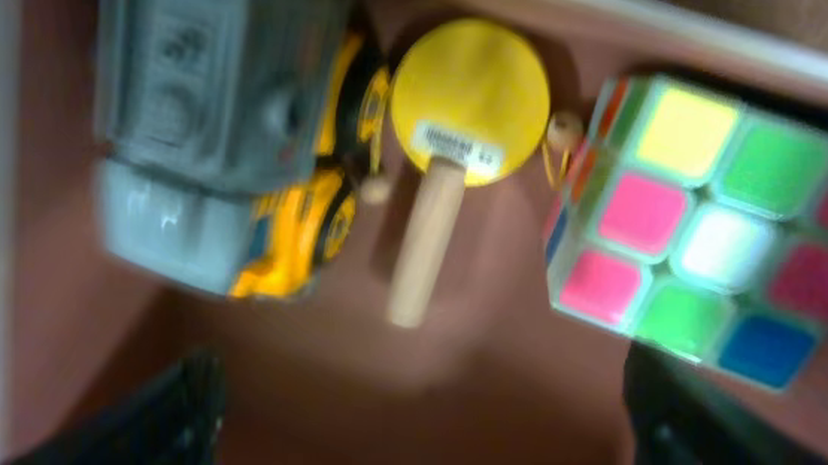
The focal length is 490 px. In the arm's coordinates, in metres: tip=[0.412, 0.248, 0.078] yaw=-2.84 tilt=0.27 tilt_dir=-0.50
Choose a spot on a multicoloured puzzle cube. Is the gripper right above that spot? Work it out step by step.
Multicoloured puzzle cube: at (719, 228)
Spot straight below the gripper: (455, 241)
Error right in the image ~ 0.062 m
Error up in the image ~ 0.026 m
Image right, in the arm's axes = (cos(yaw), sin(yaw)) = (cos(-2.84), sin(-2.84)) = (-0.955, -0.297)
Image up, in the arm's axes = (-sin(yaw), cos(yaw)) = (0.297, -0.955)
Move = error right * image right + error up * image up = 0.062 * (-0.955, -0.297) + 0.026 * (0.297, -0.955) = (-0.051, -0.043) m
New position = tip + move = (0.412, 0.248) + (-0.051, -0.043) = (0.361, 0.205) m
Distance to move = sqrt((-0.051)**2 + (-0.043)**2) = 0.067 m
Lined up (within 0.02 m)? 0.067 >= 0.02, so no
